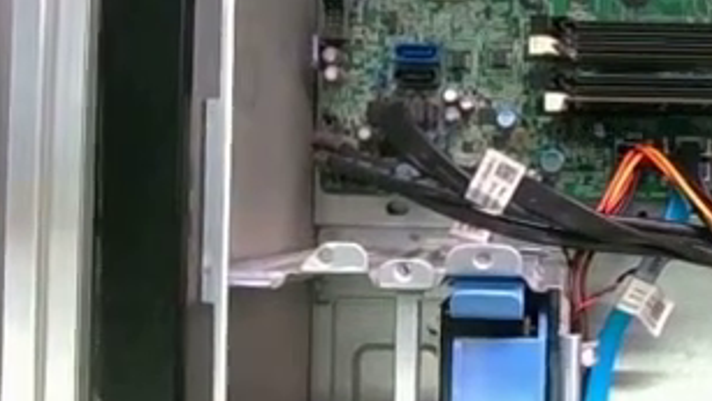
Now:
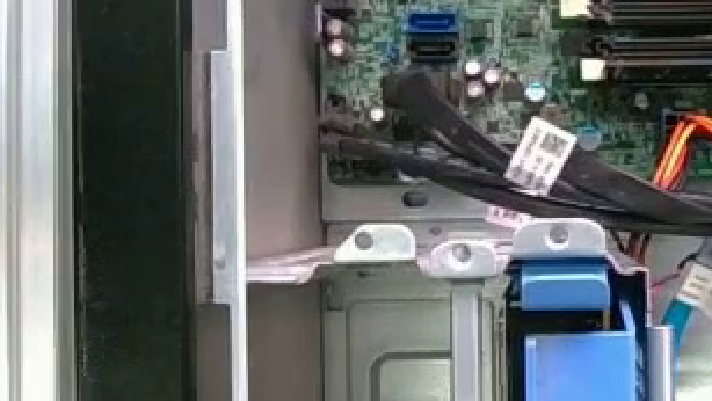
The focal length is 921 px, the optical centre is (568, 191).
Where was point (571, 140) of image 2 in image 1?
[521, 169]
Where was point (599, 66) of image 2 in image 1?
[560, 99]
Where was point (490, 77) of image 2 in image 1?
[466, 103]
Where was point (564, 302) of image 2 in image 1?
[486, 313]
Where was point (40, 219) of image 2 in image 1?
[67, 212]
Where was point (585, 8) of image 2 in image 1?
[551, 46]
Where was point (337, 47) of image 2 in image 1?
[331, 72]
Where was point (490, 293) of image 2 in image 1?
[431, 301]
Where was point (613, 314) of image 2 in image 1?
[532, 323]
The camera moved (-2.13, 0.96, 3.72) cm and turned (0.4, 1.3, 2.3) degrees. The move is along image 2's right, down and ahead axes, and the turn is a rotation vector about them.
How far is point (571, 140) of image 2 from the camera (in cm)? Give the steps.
Same point in image 1: (521, 169)
Lens distortion: small
Without the rotation = (521, 169) rotated by (-0.4, -1.3, -2.3) degrees = (499, 178)
Disparity in x = 499 - 571 = -72 px
Pixels from centre = 499 - 568 = -69 px
Depth = (focal length · move right - pixels from centre · move ahead) / disparity = (921 · (-2.13) - (-69) · 3.72) / (-72) = (-1961.73 - (-256.68)) / (-72) = -1705.05 / (-72) = 23.7 cm
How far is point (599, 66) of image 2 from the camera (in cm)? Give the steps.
Same point in image 1: (560, 99)
Lens distortion: small
Without the rotation = (560, 99) rotated by (-0.4, -1.3, -2.3) degrees = (536, 106)
Disparity in x = 536 - 599 = -63 px
Pixels from centre = 536 - 568 = -32 px
Depth = (focal length · move right - pixels from centre · move ahead) / disparity = (921 · (-2.13) - (-32) · 3.72) / (-63) = (-1961.73 - (-119.04)) / (-63) = -1842.69 / (-63) = 29.2 cm
